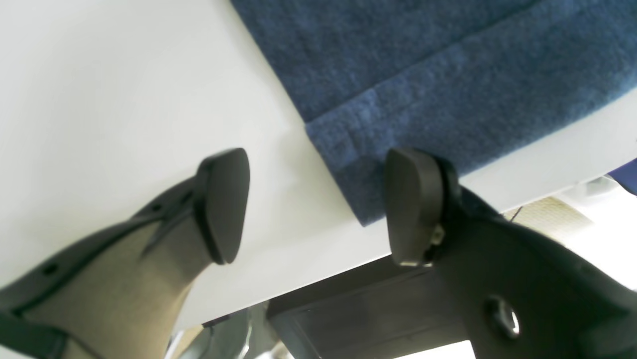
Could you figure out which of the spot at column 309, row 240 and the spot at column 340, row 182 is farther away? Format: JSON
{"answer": "spot at column 309, row 240"}
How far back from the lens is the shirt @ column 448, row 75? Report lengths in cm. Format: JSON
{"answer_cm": 10.3}
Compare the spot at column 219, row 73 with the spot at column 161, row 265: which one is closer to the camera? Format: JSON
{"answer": "spot at column 161, row 265"}
